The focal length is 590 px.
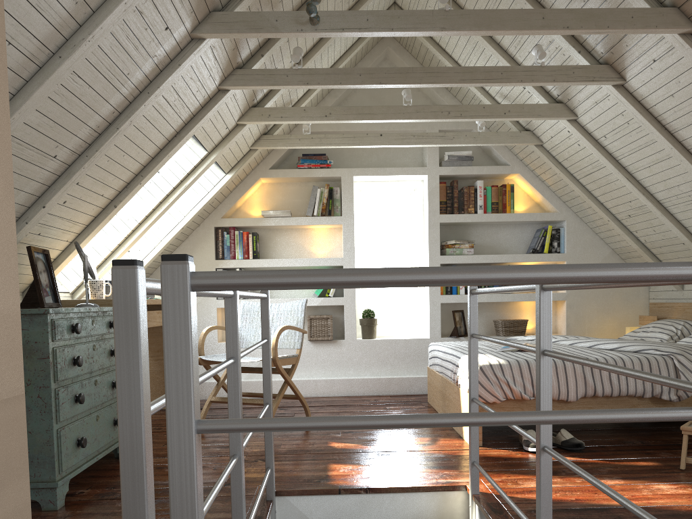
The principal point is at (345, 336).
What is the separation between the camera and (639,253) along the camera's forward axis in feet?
14.6

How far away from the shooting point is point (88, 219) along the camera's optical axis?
3058 millimetres

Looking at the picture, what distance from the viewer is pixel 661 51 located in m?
2.73

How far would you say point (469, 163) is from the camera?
4822 mm

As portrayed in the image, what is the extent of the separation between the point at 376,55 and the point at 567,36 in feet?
6.51

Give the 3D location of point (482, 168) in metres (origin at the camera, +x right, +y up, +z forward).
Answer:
(1.11, 1.36, 4.81)

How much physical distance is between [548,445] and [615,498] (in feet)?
1.29

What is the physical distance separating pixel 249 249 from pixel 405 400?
1745 millimetres

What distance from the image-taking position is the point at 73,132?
2326 mm

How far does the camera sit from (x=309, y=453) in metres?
3.01

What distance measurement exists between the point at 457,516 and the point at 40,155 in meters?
2.18

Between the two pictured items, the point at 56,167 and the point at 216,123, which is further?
the point at 216,123

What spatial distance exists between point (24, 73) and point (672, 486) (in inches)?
109

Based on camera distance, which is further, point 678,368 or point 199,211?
point 199,211

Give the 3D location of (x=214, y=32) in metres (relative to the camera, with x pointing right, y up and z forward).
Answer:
(-0.54, 1.25, 2.44)

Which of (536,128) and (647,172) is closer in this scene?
(647,172)

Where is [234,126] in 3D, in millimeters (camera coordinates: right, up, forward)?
(-687, 1299, 3674)

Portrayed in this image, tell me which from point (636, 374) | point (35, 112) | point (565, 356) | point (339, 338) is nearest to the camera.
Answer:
point (636, 374)

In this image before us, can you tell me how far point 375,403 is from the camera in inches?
174

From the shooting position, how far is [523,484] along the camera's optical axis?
2.45 m

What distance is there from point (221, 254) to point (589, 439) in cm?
309

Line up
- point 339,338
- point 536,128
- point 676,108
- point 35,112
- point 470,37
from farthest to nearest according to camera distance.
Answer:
point 339,338
point 536,128
point 470,37
point 676,108
point 35,112

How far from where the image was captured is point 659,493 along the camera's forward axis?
2.30 meters
